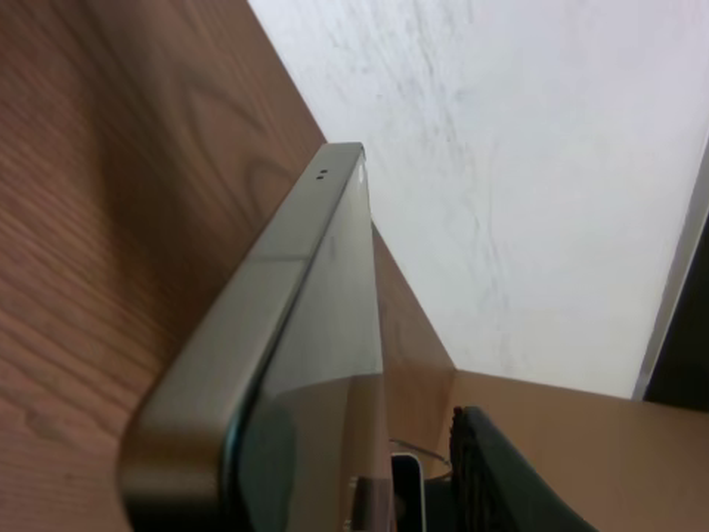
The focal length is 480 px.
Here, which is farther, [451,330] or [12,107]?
[451,330]

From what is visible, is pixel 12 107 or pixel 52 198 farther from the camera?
pixel 52 198

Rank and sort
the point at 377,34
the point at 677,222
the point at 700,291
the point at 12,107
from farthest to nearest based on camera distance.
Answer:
the point at 700,291 → the point at 677,222 → the point at 377,34 → the point at 12,107

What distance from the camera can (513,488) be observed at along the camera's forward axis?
0.214 ft

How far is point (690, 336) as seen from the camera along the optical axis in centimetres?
72.5

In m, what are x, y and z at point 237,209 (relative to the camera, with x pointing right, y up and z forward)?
(-0.101, 0.049, 0.419)

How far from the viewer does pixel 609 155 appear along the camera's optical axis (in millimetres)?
427

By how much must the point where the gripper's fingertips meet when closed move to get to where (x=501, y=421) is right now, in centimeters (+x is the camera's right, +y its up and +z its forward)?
(30.1, -28.8, 88.2)

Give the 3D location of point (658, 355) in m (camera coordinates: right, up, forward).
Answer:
(0.507, -0.149, 0.775)

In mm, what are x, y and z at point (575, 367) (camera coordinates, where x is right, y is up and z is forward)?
(406, -186, 862)

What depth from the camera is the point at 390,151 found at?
51.6 cm

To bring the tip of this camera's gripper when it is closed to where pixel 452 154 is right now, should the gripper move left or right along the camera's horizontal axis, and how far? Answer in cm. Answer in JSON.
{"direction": "right", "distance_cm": 9.8}

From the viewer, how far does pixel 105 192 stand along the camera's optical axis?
1.021 feet

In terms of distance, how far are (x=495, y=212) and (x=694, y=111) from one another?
0.722 feet

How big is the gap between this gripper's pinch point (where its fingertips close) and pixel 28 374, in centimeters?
26.7

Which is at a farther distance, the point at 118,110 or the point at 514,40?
the point at 514,40

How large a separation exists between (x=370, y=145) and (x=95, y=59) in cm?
28.3

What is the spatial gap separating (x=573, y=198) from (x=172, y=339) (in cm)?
40.6

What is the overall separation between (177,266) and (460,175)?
30.3 cm

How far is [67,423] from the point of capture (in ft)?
0.994

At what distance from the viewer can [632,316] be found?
657 mm

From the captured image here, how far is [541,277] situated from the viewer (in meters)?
0.638

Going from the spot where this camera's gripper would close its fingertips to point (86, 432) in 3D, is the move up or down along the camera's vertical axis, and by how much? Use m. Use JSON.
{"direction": "down", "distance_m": 0.073}

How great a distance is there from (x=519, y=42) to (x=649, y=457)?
2.650 feet

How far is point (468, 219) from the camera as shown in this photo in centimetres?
57.8

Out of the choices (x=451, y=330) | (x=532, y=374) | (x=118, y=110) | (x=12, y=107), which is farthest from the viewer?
(x=532, y=374)

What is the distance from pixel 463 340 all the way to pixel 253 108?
64.6cm
